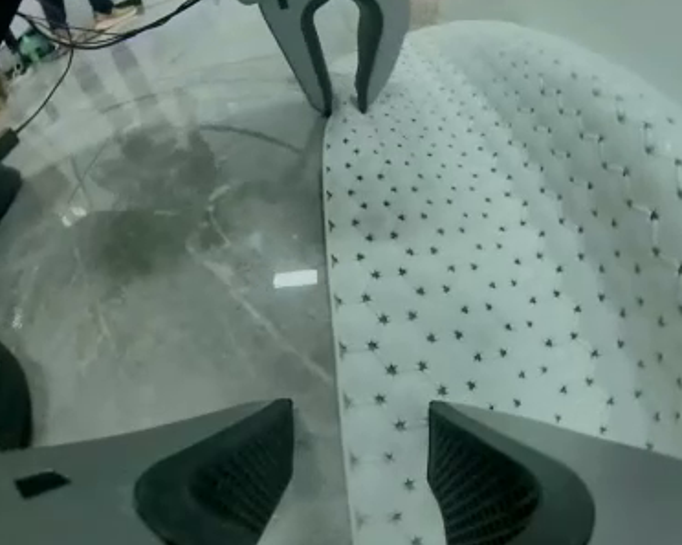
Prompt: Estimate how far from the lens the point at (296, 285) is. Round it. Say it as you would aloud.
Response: fourteen centimetres

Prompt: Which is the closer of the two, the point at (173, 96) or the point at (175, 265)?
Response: the point at (175, 265)

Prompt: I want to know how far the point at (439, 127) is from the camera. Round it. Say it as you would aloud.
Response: nineteen centimetres

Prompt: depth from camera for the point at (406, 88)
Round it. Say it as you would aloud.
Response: twenty-two centimetres

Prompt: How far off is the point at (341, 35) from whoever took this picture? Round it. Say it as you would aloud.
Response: thirty-five centimetres

